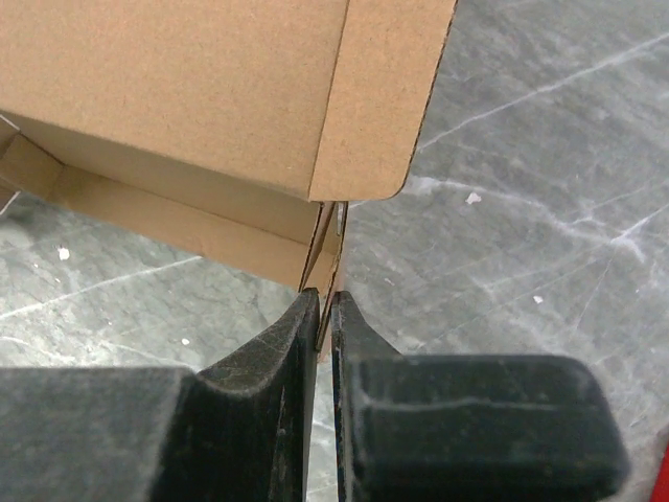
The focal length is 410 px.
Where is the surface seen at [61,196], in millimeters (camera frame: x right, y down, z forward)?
(-183, -34, 264)

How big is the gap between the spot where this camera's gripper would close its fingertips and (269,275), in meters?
0.114

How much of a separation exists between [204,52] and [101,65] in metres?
0.030

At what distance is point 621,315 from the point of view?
0.843 feet

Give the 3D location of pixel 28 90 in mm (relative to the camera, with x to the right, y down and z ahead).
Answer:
(-88, -44, 114)

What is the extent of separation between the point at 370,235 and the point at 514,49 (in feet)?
0.612

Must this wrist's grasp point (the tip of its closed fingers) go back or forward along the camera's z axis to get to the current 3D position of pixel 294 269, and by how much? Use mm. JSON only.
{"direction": "forward", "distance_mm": 106}

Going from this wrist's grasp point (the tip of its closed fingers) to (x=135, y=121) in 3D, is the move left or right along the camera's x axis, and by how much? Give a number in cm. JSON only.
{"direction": "left", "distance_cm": 5.2}

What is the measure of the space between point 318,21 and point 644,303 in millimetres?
273

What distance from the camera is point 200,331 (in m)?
0.247

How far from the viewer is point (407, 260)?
26.2cm

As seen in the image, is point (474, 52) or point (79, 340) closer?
point (79, 340)

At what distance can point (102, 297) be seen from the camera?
250 millimetres

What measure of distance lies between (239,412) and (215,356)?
212 millimetres

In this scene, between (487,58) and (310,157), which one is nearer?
(310,157)

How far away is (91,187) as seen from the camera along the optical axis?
0.869ft

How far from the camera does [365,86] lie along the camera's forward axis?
92mm

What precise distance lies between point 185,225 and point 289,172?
182mm

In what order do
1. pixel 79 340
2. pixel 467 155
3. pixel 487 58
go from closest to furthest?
1. pixel 79 340
2. pixel 467 155
3. pixel 487 58

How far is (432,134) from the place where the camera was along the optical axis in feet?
0.943

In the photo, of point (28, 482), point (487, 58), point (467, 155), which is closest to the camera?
point (28, 482)

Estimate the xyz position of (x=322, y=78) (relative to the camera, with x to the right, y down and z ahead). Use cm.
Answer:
(-0.5, -4.0, 9.6)

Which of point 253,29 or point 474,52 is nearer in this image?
point 253,29

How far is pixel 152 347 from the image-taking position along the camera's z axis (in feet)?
0.798

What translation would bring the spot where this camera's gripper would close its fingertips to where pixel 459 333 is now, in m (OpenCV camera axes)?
(0.075, 0.035, 0.102)

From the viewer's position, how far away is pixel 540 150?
28.6 cm
